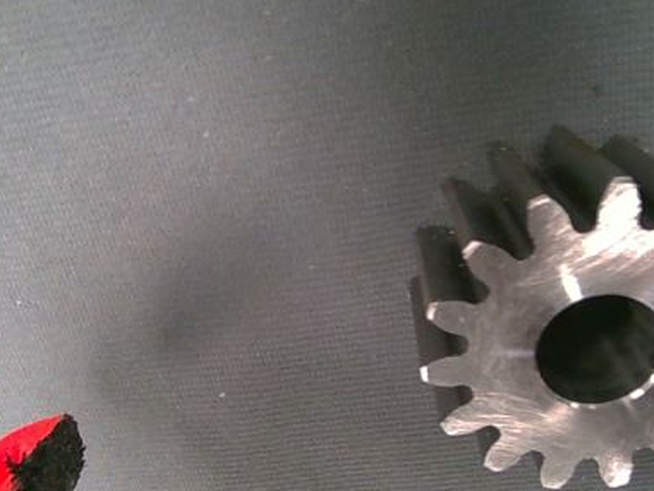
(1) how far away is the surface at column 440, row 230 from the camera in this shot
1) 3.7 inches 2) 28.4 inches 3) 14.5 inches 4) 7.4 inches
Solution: 1
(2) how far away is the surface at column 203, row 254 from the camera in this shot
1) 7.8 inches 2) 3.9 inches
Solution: 2
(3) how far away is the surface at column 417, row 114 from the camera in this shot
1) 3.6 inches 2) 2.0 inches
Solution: 1
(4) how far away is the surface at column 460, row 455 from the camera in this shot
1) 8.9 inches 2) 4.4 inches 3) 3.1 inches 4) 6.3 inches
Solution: 2
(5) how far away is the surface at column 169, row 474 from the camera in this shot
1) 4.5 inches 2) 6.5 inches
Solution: 1
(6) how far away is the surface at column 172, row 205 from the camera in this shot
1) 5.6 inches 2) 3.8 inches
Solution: 2
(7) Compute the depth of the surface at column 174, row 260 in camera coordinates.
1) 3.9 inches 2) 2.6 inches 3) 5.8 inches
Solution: 1
